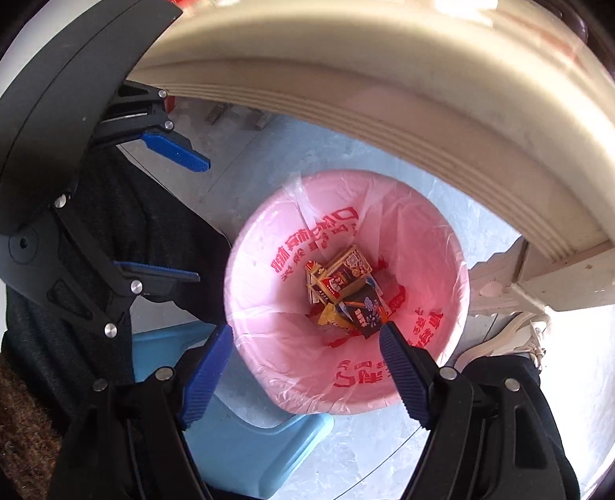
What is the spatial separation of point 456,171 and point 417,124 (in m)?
0.044

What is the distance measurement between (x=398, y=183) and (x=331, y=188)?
0.253 feet

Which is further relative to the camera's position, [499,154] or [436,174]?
[436,174]

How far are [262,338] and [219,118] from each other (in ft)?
2.622

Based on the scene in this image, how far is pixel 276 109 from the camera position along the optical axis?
0.201 metres

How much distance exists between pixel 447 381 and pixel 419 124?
0.440 feet

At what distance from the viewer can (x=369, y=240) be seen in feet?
1.207

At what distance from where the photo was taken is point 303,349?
1.095 ft

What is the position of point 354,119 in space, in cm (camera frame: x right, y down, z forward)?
(3.5, -9.6, 15.8)

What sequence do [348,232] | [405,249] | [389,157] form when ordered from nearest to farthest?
[405,249]
[348,232]
[389,157]

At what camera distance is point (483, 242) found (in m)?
0.450

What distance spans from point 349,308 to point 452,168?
0.952 ft

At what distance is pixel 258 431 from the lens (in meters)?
0.274

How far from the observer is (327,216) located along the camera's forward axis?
1.101 feet

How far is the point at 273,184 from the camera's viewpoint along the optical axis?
606 mm

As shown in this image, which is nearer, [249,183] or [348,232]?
[348,232]

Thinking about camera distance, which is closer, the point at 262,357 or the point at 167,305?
the point at 262,357

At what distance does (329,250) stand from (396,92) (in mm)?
323

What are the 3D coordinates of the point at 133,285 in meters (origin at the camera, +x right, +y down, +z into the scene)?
(-0.089, 0.017, 0.100)

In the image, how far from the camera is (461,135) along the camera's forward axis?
0.345 feet

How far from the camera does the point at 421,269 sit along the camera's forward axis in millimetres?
294

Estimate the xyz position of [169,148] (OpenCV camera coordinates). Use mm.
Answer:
(-91, -69, 134)

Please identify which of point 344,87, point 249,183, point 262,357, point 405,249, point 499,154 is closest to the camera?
point 499,154
